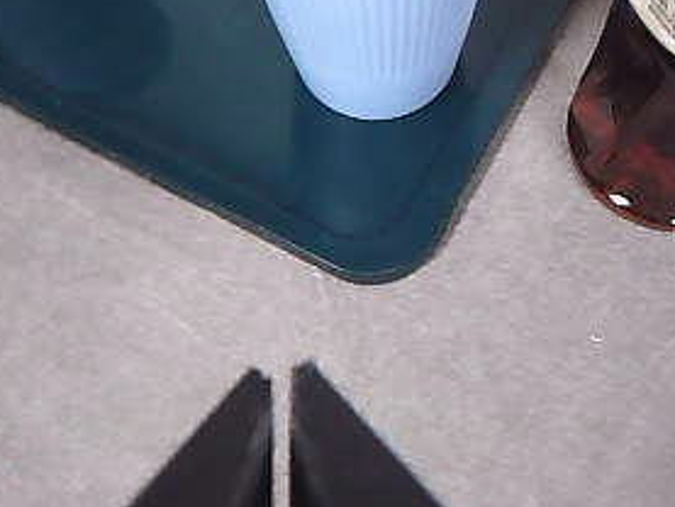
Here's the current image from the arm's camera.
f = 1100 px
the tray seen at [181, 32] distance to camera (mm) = 387
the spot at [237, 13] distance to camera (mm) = 388
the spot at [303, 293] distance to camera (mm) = 355
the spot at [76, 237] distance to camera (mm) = 366
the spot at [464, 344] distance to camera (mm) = 347
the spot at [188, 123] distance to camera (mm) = 374
